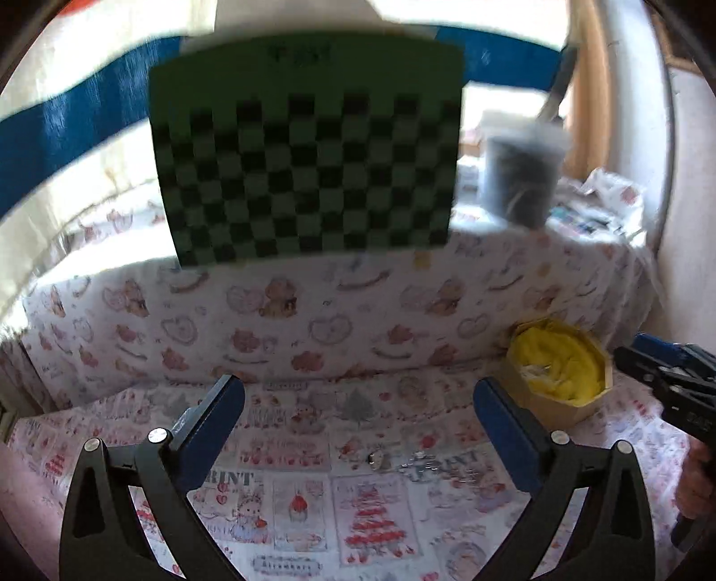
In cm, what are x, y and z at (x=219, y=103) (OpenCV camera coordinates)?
(-6.7, -9.7, 9.8)

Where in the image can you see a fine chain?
(422, 462)

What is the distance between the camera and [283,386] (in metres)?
0.242

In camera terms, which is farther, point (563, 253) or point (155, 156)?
point (563, 253)

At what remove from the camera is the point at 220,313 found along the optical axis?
0.196m

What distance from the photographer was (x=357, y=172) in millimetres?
134

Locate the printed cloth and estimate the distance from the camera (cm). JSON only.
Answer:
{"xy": [313, 492], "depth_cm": 15.9}

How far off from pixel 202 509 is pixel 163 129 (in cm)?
24.7

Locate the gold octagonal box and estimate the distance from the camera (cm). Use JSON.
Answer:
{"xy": [555, 371], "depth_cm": 22.1}

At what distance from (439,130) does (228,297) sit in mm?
179

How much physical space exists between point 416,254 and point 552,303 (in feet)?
0.609

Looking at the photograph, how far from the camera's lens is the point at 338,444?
19.7cm

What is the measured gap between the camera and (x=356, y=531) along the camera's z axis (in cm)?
13.5

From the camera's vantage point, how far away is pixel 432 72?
103 millimetres

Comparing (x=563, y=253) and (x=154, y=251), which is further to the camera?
(x=563, y=253)

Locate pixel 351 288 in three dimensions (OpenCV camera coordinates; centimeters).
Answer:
(-0.4, -0.7, 20.2)

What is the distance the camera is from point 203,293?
184 mm

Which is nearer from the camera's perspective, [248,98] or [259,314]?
[248,98]

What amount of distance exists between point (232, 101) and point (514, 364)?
0.281 m

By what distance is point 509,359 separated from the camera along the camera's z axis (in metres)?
0.223
